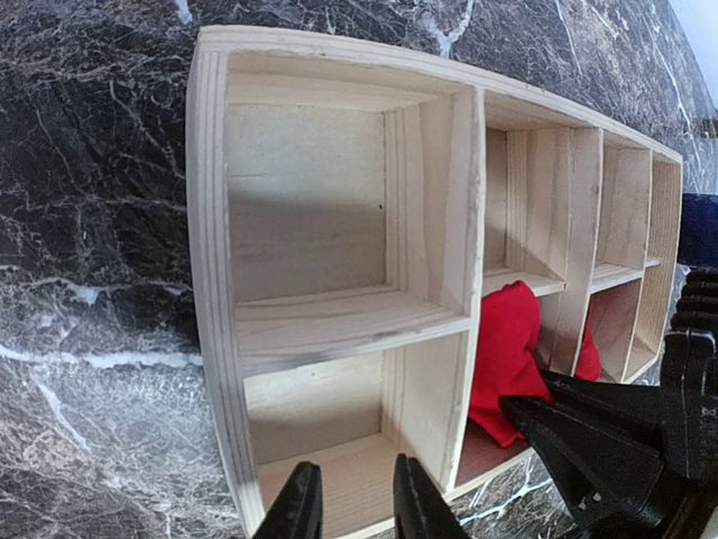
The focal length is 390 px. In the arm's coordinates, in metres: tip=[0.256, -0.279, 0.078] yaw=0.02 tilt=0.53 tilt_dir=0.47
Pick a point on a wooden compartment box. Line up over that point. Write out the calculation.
Wooden compartment box: at (375, 185)
Spot straight below the gripper: (277, 373)
Gap right in the image ≈ 0.044 m
Gap up in the image ≈ 0.072 m
Image right, in the arm's axes = (cos(yaw), sin(yaw)) = (cos(0.02), sin(0.02)) = (1.000, 0.020)
Image up, in the arm's axes = (-sin(yaw), cos(yaw)) = (-0.020, 1.000)
Move = gap right × image right + gap up × image up = 0.044 × (1.000, 0.020) + 0.072 × (-0.020, 1.000) = (0.043, 0.073) m
Target = tip + move = (0.256, -0.279) + (0.043, 0.073) = (0.299, -0.206) m
Length of the move = √(0.043² + 0.073²) = 0.085 m
Lined up before moving (within 0.02 m)? 0.085 ≥ 0.02, so no
